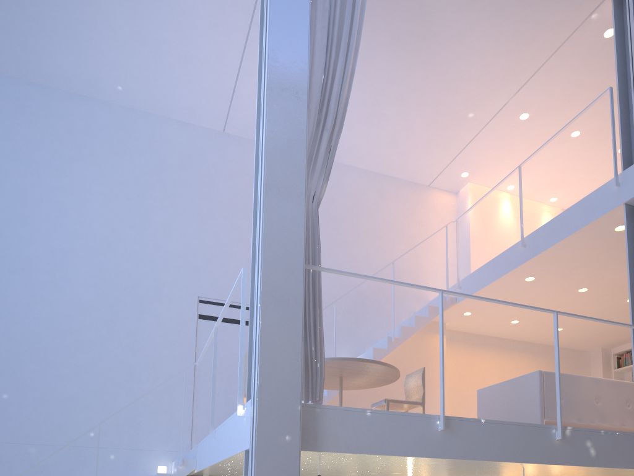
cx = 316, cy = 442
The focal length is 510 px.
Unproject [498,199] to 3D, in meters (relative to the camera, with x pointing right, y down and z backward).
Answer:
(1.54, -2.06, -4.32)

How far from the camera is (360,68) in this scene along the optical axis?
315 centimetres

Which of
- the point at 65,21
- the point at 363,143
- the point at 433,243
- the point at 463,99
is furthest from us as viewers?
the point at 433,243

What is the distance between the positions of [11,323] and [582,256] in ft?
11.4

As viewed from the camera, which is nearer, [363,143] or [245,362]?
[245,362]

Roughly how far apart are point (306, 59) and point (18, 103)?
2.50 m

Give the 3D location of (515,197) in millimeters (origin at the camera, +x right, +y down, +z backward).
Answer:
(1714, -2120, -4400)

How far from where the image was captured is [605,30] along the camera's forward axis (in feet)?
9.43

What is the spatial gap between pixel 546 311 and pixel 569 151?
2.56 meters

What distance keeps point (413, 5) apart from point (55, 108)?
7.57 ft

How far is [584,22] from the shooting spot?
283 centimetres

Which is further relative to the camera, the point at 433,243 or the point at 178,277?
the point at 433,243

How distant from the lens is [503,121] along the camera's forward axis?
356 centimetres

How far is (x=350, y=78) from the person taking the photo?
6.79ft

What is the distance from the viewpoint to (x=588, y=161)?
13.0ft

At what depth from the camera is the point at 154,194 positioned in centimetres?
349

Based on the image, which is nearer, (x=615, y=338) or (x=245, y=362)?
(x=245, y=362)

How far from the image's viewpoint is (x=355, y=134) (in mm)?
3711

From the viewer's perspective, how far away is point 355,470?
2606 millimetres

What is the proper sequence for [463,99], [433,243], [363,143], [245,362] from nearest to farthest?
[245,362], [463,99], [363,143], [433,243]

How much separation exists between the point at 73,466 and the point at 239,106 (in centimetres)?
264

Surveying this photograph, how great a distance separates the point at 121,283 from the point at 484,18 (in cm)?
262

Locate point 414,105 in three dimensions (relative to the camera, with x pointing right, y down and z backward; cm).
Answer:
(66, -228, -343)
